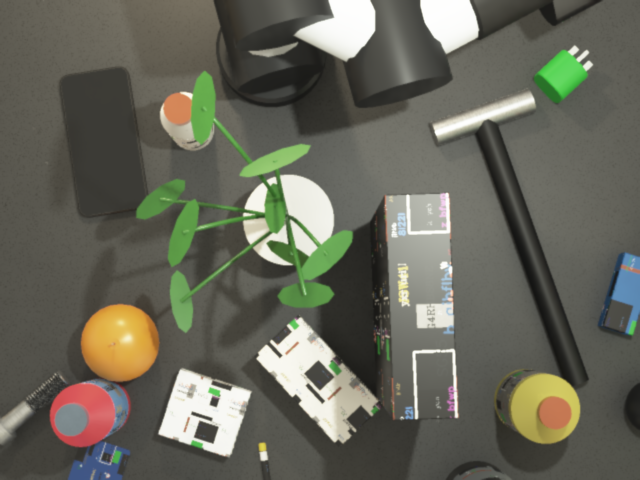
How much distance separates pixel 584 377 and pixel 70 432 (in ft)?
1.733

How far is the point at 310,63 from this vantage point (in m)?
1.173

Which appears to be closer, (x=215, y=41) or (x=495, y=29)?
(x=495, y=29)

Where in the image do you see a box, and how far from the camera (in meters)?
(623, 296), 1.264 meters

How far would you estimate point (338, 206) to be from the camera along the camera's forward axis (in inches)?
51.06

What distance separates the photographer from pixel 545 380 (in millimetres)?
1164

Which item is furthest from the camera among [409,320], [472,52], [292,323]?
[472,52]

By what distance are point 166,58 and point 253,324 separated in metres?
0.302

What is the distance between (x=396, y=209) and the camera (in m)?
1.004

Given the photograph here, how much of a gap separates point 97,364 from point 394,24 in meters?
0.468

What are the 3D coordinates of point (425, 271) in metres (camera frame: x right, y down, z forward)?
(0.087, 0.026, 1.001)

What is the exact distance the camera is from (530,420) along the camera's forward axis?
1150 mm

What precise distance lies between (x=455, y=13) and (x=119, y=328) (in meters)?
0.463

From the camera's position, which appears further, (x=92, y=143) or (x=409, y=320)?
(x=92, y=143)

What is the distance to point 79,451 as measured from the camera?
4.199 ft

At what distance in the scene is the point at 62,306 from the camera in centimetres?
129.0

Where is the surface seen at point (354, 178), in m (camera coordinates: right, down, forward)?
(0.037, -0.066, 1.299)

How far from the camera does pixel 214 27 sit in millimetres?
1309
